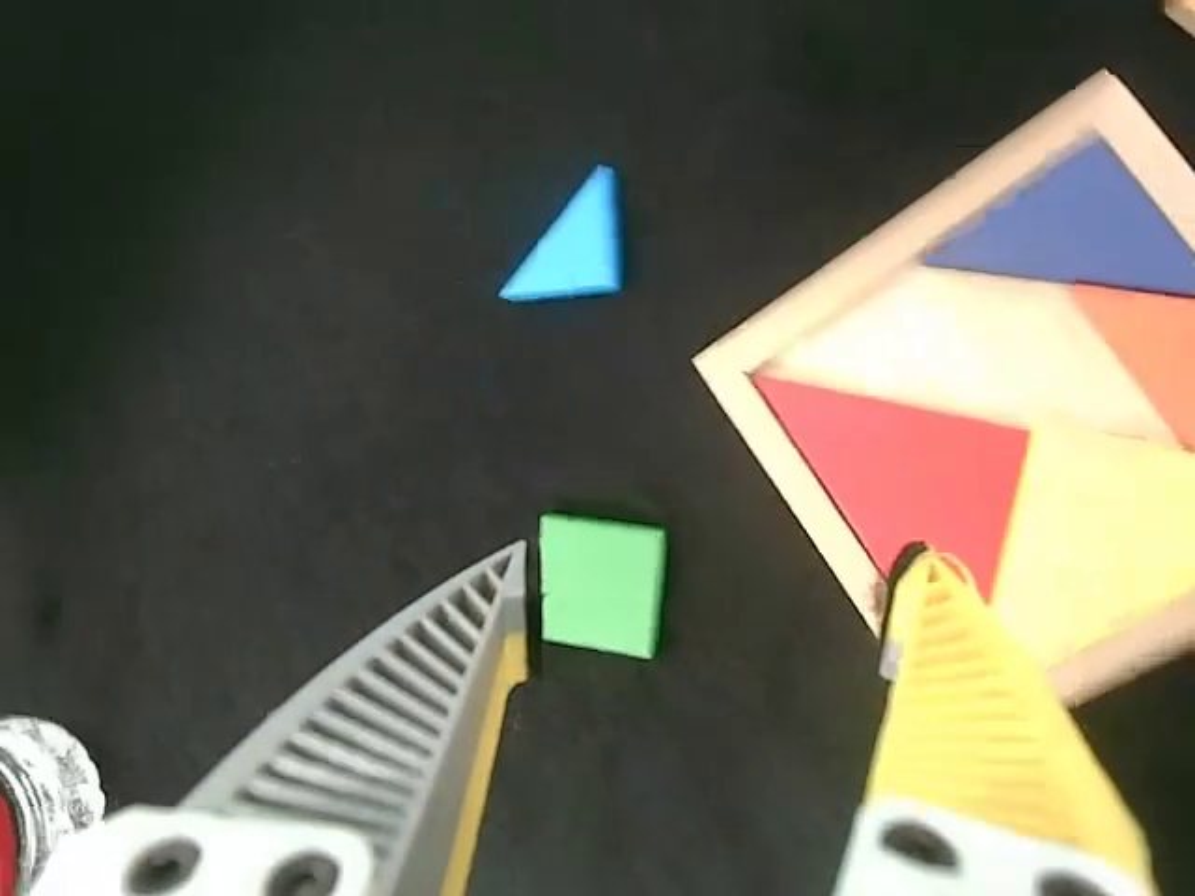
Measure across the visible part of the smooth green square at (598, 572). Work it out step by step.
Real size ≈ 3.7 cm
Endpoints: (596, 650), (601, 518)
Size in pixels = √((601 − 596)² + (650 − 518)²) = 132 px
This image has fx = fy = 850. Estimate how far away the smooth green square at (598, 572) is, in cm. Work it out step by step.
Depth = focal length × real size / size in pixels = 850 × 3.7 / 132 = 23.8 cm
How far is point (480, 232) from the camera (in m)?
0.255
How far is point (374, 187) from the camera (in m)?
0.265
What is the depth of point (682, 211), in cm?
23.8
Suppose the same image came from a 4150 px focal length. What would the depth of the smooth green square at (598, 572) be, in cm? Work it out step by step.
Depth = focal length × real size / size in pixels = 4150 × 3.7 / 132 = 116.3 cm
